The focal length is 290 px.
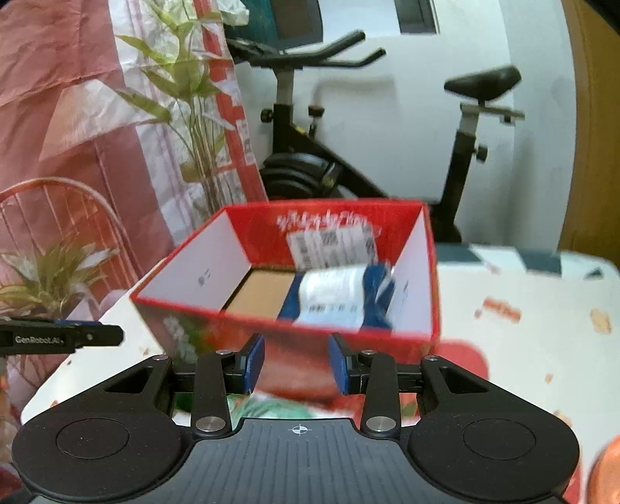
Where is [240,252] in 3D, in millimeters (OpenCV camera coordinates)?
(-90, -30, 467)

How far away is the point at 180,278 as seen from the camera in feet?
1.137

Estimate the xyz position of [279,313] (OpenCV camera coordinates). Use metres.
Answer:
(-0.022, 0.056, 0.378)

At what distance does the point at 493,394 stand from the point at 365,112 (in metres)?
1.134

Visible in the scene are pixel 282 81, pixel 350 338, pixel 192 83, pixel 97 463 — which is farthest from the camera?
pixel 282 81

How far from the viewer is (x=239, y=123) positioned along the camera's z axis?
757mm

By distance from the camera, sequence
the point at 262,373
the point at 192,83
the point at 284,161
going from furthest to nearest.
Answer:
the point at 284,161 → the point at 192,83 → the point at 262,373

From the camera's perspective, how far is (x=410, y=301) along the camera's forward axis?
0.260 meters

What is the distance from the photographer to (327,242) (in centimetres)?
40.9

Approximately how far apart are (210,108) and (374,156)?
26.41 inches

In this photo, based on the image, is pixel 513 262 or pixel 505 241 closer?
pixel 513 262

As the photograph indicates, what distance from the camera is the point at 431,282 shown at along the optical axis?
22.1cm

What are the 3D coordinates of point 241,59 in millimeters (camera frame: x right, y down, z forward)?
(-168, -646, 698)

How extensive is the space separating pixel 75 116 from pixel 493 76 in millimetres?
911

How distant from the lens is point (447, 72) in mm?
748

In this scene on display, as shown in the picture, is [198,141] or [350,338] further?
[198,141]

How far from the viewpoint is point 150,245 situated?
22.48 inches

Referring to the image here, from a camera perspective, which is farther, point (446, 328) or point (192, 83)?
point (192, 83)

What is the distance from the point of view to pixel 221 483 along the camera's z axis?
1.55 inches

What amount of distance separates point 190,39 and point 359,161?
2.582 ft

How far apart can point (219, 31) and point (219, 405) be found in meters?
0.904

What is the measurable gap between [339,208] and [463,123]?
1.935ft

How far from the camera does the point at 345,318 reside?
321 mm
